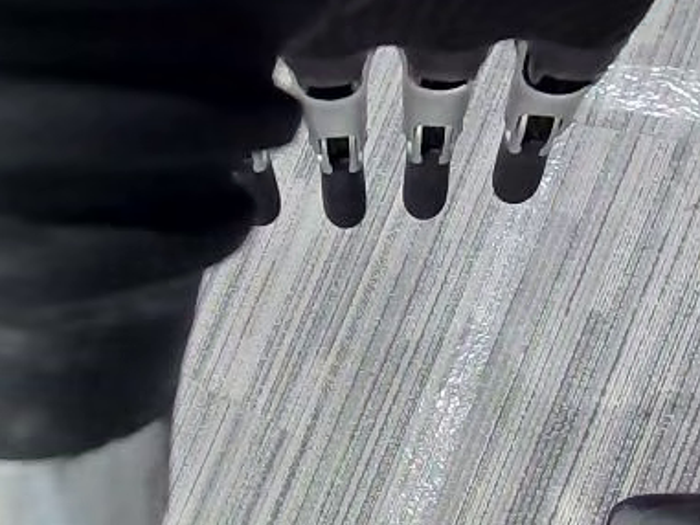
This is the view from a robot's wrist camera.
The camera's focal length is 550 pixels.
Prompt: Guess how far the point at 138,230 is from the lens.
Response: 0.059 m

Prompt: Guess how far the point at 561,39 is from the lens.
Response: 0.095 m

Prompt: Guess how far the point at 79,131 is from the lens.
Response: 0.053 m

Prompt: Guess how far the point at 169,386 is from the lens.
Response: 0.071 m

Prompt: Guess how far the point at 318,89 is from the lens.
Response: 0.141 m

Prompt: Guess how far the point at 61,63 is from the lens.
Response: 0.050 m

